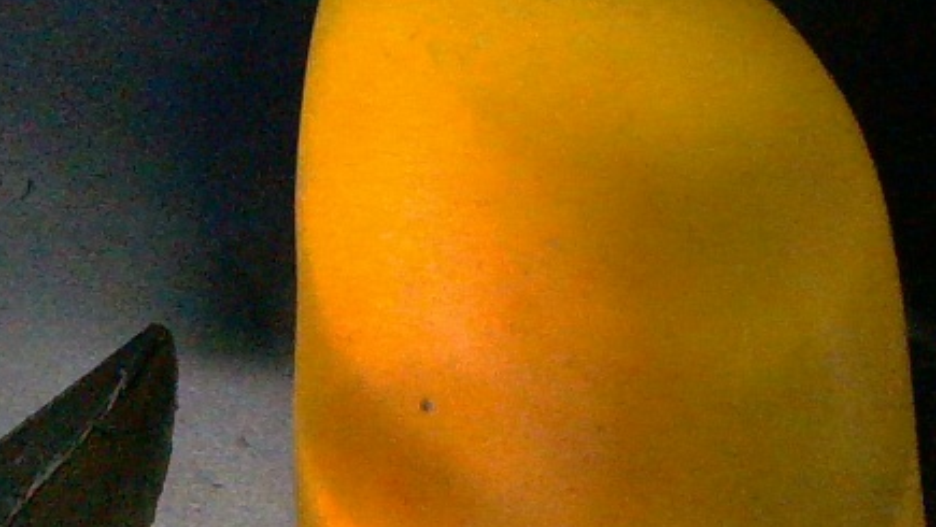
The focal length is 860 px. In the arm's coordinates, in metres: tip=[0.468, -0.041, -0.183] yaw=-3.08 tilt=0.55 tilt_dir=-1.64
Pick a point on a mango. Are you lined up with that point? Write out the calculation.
Mango: pixel (599, 183)
Going straight down, the gripper lands at: (524, 363)
Error right in the image ≈ 0.001 m
Error up in the image ≈ 0.021 m
Image right, in the arm's axes = (cos(yaw), sin(yaw)) = (cos(-3.08), sin(-3.08)) = (-0.998, -0.062)
Image up, in the arm's axes = (-sin(yaw), cos(yaw)) = (0.062, -0.998)
Move = error right * image right + error up * image up = 0.001 * (-0.998, -0.062) + 0.021 * (0.062, -0.998) = (0.000, -0.021) m
Goal = tip + move = (0.468, -0.041) + (0.000, -0.021) = (0.468, -0.062) m
Distance to move = sqrt(0.000^2 + (-0.021)^2) = 0.021 m
Lined up (within 0.02 m)? 0.021 >= 0.02, so no
